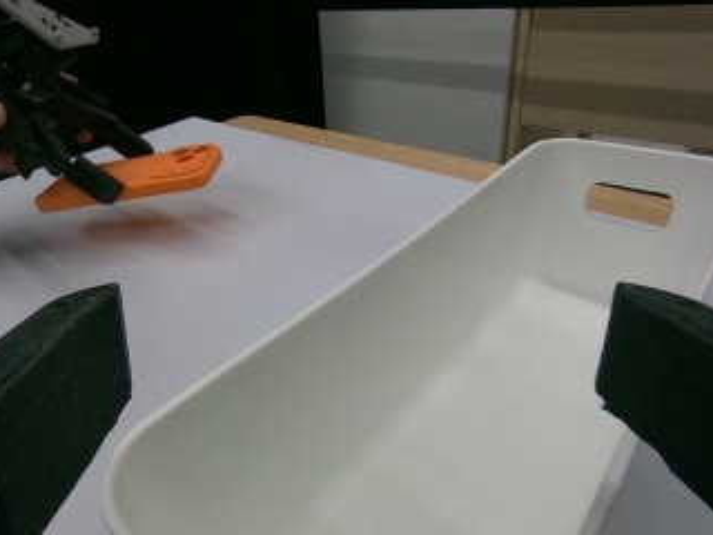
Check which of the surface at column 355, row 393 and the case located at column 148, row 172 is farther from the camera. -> case located at column 148, row 172
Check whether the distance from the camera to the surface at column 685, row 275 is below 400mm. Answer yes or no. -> yes
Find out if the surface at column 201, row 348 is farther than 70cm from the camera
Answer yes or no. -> no
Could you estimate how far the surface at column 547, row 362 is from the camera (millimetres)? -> 260
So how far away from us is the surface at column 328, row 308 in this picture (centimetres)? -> 16.5
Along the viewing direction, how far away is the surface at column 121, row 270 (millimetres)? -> 366
